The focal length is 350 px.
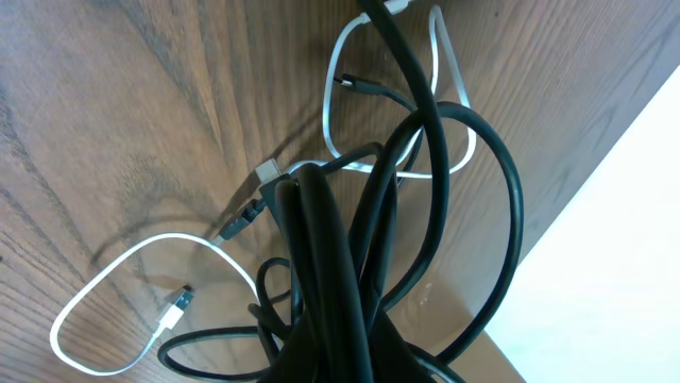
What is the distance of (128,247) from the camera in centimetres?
19.2

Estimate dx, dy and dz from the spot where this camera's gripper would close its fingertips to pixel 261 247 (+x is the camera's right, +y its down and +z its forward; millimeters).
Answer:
(-59, 7, 158)

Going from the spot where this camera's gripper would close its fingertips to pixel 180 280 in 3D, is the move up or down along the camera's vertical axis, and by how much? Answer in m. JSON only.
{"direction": "down", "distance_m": 0.027}

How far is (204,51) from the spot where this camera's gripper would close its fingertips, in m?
0.115

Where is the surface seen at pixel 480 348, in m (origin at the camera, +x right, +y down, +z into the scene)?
(0.403, 0.457, 1.001)

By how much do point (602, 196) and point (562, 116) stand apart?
1.001 ft

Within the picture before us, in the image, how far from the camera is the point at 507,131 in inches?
12.32

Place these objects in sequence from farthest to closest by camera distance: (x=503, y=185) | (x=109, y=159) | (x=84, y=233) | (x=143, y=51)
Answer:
(x=503, y=185) > (x=84, y=233) > (x=109, y=159) > (x=143, y=51)

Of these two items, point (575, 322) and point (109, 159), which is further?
point (575, 322)

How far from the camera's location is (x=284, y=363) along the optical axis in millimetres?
60

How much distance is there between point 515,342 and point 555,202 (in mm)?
535

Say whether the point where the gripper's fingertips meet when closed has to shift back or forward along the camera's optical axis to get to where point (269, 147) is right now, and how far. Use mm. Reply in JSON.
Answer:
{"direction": "forward", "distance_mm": 96}

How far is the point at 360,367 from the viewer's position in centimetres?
6.0

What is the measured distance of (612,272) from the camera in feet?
1.971

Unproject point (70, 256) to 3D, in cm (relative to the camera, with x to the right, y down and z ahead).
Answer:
(-14.2, 3.4, 17.8)

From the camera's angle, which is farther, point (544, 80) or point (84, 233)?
point (544, 80)

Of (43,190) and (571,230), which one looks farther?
(571,230)

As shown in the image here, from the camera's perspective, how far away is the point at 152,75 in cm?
13.6

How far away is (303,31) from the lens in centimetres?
15.4

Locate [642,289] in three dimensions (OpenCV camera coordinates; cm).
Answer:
(49.6, 16.2, 56.6)

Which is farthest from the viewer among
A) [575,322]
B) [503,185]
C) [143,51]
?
[575,322]

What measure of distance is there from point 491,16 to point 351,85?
9.7cm

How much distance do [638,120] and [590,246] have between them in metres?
0.246

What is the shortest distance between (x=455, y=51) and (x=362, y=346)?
196 millimetres

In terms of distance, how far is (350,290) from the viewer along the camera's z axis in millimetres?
67

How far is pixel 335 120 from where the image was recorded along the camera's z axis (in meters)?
0.201

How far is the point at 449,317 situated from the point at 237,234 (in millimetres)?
740
